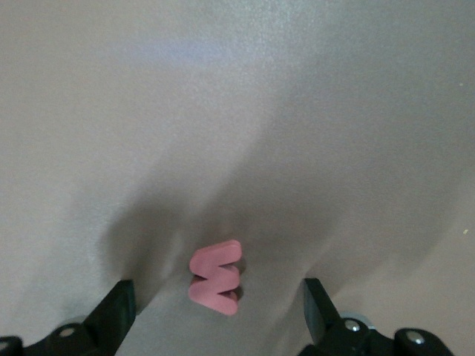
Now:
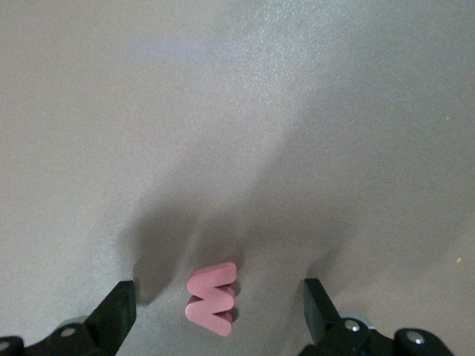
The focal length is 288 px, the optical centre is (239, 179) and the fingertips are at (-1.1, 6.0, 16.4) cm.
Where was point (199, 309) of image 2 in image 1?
[202, 289]
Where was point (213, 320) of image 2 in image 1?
[217, 299]
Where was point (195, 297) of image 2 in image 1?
[198, 277]
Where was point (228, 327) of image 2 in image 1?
[233, 306]
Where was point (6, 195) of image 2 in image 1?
out of view
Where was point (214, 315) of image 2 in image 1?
[218, 295]
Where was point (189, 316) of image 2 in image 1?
[192, 296]
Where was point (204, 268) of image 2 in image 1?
[206, 247]
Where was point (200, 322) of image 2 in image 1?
[203, 303]
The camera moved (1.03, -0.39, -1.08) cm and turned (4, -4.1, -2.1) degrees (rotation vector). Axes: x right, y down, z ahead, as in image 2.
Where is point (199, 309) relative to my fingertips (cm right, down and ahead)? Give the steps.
Match in image 1: (202, 289)
Lens distortion: small
Without the rotation = (202, 289) rotated by (-4, 4.1, 2.1) degrees = (218, 311)
Disparity in x = 218 - 199 = 19 px
Pixels from centre = 218 - 239 = -21 px
Depth = (focal length × move right - pixels from centre × move ahead) / disparity = (288 × 1.03 - (-21) × (-1.08)) / 19 = (296.64 - 22.68) / 19 = 273.96 / 19 = 14.4 cm
Right of the camera = (x - centre x) × depth / focal length = (199 - 239) × 14.4 / 288 = -2.0 cm
Down from the camera = (y - centre y) × depth / focal length = (309 - 179) × 14.4 / 288 = 6.5 cm
From the fingertips = (right, down, depth) - fingertips = (-2.0, 6.5, 14.4) - (-1.1, 6.0, 16.4) = (-0.9, 0.5, -2.0) cm
Is that point where the fingertips would close? yes
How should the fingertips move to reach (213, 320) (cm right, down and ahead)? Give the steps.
Match in image 1: (217, 299)
Lens distortion: small
Without the rotation = (217, 299) rotated by (-4, 4.1, 2.1) degrees = (232, 322)
Disparity in x = 232 - 213 = 19 px
Pixels from centre = 232 - 239 = -7 px
Depth = (focal length × move right - pixels from centre × move ahead) / disparity = (288 × 1.03 - (-7) × (-1.08)) / 19 = (296.64 - 7.56) / 19 = 289.08 / 19 = 15.2 cm
Right of the camera = (x - centre x) × depth / focal length = (213 - 239) × 15.2 / 288 = -1.4 cm
Down from the camera = (y - centre y) × depth / focal length = (320 - 179) × 15.2 / 288 = 7.4 cm
From the fingertips = (right, down, depth) - fingertips = (-1.4, 7.4, 15.2) - (-1.1, 6.0, 16.4) = (-0.3, 1.4, -1.2) cm
Is that point where the fingertips would close? maybe
